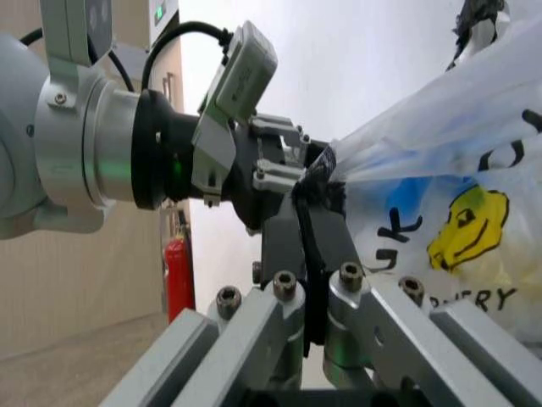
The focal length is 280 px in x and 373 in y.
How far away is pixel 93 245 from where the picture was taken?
5.735 feet

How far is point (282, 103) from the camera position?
596 millimetres

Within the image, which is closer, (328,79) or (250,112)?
(250,112)

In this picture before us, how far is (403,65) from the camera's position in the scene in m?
0.418

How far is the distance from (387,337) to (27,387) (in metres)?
1.595

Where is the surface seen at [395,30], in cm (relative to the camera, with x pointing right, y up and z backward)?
(19.7, 20.6, -42.7)

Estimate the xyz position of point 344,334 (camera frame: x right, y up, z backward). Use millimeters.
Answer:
(24, -31, -89)

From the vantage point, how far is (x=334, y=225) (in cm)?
11.6

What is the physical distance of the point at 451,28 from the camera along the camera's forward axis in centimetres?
37.3

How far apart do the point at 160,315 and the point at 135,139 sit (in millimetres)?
1945

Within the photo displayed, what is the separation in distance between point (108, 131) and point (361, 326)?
17.5 centimetres

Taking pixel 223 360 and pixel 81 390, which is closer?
pixel 223 360

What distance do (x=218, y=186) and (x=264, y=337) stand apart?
0.138m

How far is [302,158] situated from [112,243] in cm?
191.9

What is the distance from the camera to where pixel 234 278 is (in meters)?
0.725

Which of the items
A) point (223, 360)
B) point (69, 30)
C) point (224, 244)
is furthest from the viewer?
point (224, 244)

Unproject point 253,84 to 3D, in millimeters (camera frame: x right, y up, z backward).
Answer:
(-10, 58, -175)

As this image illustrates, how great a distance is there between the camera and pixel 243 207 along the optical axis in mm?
200

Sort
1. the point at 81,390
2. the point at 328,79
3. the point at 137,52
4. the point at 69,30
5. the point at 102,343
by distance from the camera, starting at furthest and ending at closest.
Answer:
the point at 137,52 → the point at 102,343 → the point at 81,390 → the point at 328,79 → the point at 69,30

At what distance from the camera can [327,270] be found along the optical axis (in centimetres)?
9.4

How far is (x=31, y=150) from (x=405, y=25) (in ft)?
1.540

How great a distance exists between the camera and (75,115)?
17.0cm

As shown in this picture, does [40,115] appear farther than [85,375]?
No
